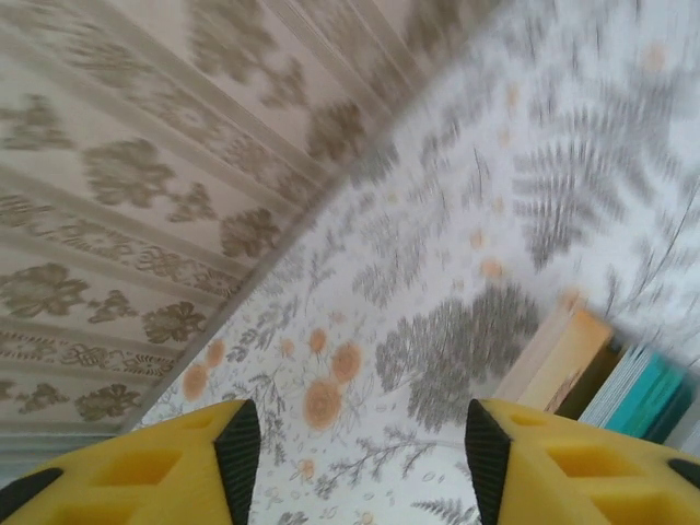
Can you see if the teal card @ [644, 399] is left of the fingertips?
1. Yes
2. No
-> 2
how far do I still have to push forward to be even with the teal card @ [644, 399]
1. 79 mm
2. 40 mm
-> 1
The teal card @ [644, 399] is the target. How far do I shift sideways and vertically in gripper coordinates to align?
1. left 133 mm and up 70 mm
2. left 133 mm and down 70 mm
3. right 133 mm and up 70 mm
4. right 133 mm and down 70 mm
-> 4
